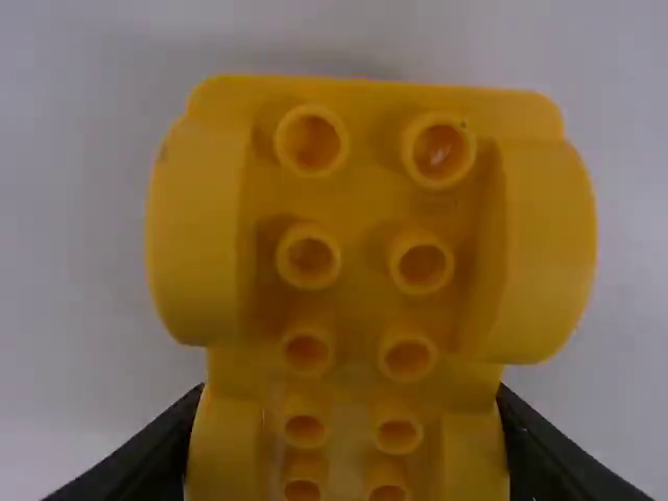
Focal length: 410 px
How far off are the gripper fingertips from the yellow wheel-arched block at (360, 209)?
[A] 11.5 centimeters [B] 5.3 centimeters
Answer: [B]
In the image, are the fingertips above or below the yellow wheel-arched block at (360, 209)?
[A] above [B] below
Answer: [B]
